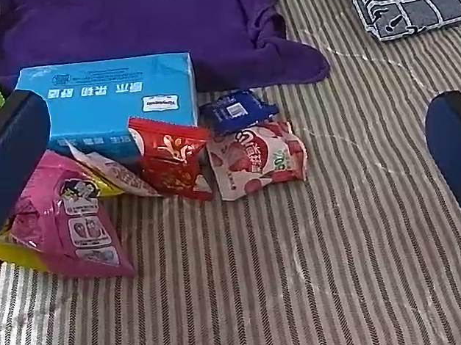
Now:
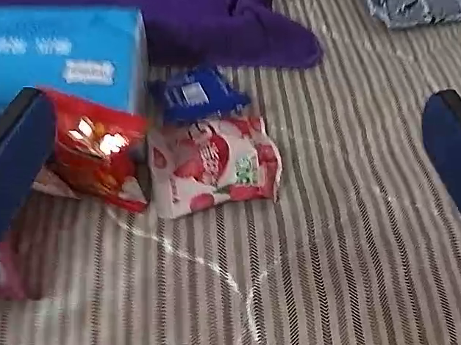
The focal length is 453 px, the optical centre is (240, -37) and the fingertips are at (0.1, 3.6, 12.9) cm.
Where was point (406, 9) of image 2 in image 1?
[393, 25]
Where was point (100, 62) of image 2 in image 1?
[168, 95]
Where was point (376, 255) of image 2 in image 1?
[382, 211]
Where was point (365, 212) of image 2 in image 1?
[372, 182]
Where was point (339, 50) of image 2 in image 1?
[342, 64]
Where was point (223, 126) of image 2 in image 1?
[261, 131]
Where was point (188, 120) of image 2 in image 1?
[234, 129]
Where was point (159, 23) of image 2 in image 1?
[198, 60]
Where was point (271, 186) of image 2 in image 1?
[301, 170]
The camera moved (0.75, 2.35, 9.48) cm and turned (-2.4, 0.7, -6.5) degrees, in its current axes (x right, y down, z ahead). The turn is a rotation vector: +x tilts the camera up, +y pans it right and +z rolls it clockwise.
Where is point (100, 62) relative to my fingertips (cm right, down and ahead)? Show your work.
Match in image 1: (168, 95)
Lens distortion: small
Without the rotation = (168, 95) rotated by (2.4, -0.7, 6.5) degrees = (150, 66)
Parallax in x = 150 - 100 = 50 px
Pixels from centre = 150 - 240 = -90 px
Depth = (focal length * move right - pixels from centre * move ahead) / parallax = (453 * 0.75 - (-90) * 9.48) / 50 = (339.75 - (-853.2)) / 50 = 1192.95 / 50 = 23.9 cm
Right of the camera: about -7.7 cm
Down from the camera: about 5.4 cm
Offset = (right, down, depth) - fingertips = (-7.7, 5.4, 23.9) - (0.1, 3.6, 12.9) = (-7.8, 1.8, 11.0) cm
Would closing now pinch that exact spot? no
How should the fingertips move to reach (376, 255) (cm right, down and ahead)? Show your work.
Match in image 1: (382, 211)
Lens distortion: too large to triangulate
Depth by eye: about 19.6 cm
Right of the camera: about 7.2 cm
Down from the camera: about 15.5 cm
Offset = (right, down, depth) - fingertips = (7.2, 15.5, 19.6) - (0.1, 3.6, 12.9) = (7.1, 11.9, 6.7) cm
Would closing now pinch that exact spot? no
